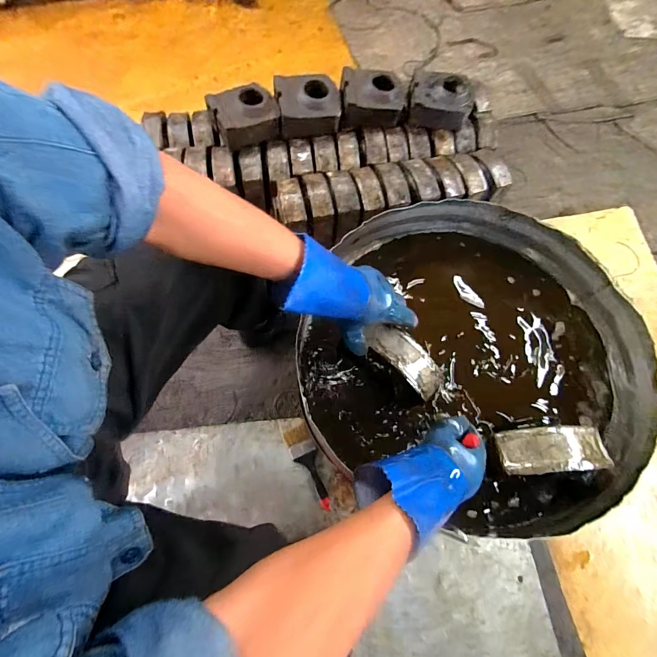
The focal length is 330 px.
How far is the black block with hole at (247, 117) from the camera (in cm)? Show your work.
Endpoints: (216, 126), (278, 107)
Physical size: about 19.5 cm
Size in the image = sqrt((278 - 216)^2 + (126 - 107)^2) = 65 px
Distance from the camera = focal length * physical size / size in the image = 330 * 19.5 / 65 = 99.0 cm
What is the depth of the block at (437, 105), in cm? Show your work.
Endpoints: (408, 101), (474, 101)
Physical size: about 20.6 cm
Size in the image = 474 - 408 = 66 px
Distance from the camera = focal length * physical size / size in the image = 330 * 20.6 / 66 = 103.0 cm
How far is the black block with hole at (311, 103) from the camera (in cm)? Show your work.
Endpoints: (278, 106), (341, 106)
Physical size: about 19.1 cm
Size in the image = 341 - 278 = 63 px
Distance from the camera = focal length * physical size / size in the image = 330 * 19.1 / 63 = 100.0 cm
